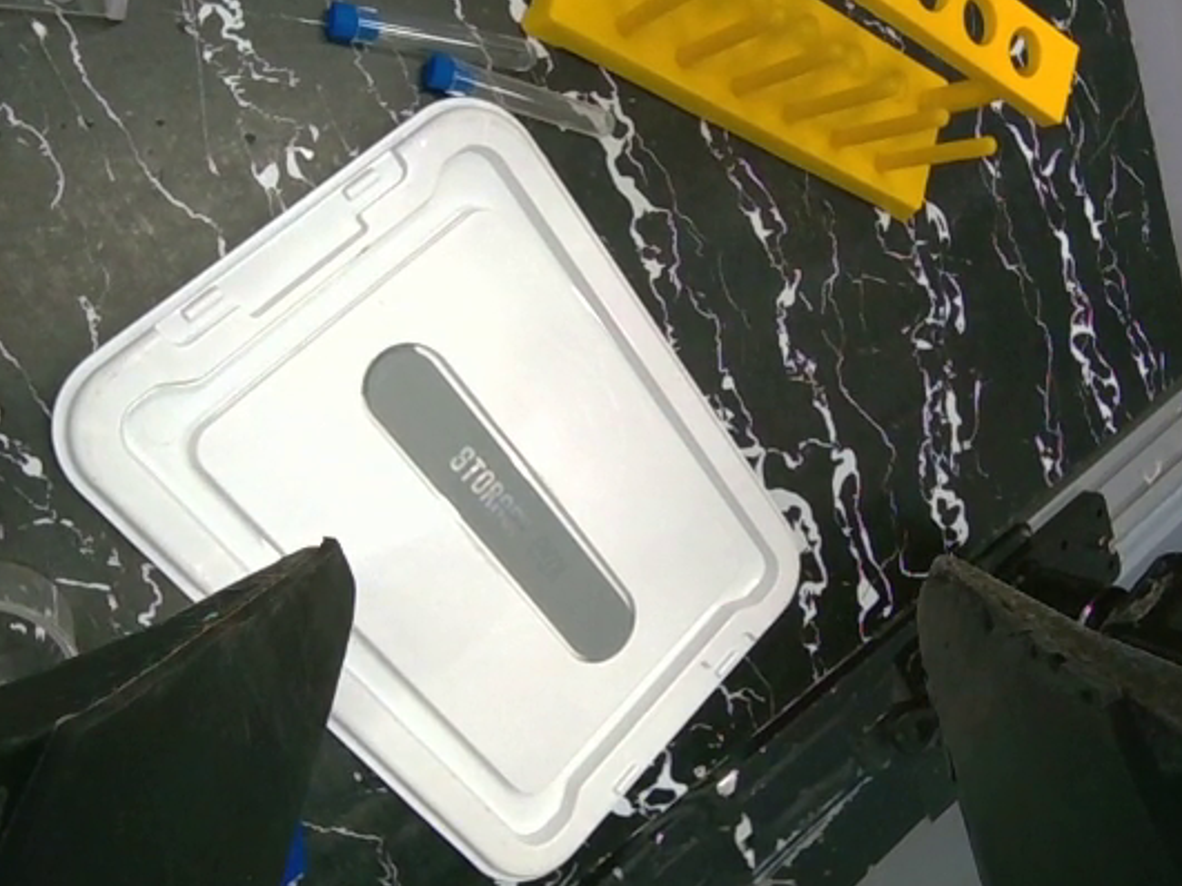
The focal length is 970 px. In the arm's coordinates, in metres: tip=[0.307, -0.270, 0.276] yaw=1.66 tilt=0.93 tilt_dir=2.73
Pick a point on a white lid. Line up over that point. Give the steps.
White lid: pixel (406, 388)
Spot straight below the gripper: (277, 430)
Error right in the image ≈ 0.049 m
Error up in the image ≈ 0.015 m
Image right, in the arm's axes = (cos(yaw), sin(yaw)) = (cos(1.66), sin(1.66)) = (-0.089, 0.996)
Image up, in the arm's axes = (-sin(yaw), cos(yaw)) = (-0.996, -0.089)
Move = error right × image right + error up × image up = 0.049 × (-0.089, 0.996) + 0.015 × (-0.996, -0.089) = (-0.019, 0.047) m
Target = tip + move = (0.307, -0.270) + (-0.019, 0.047) = (0.288, -0.223) m
Length of the move = √((-0.019)² + 0.047²) = 0.051 m
Already lined up (within 0.02 m)? 0.051 ≥ 0.02, so no
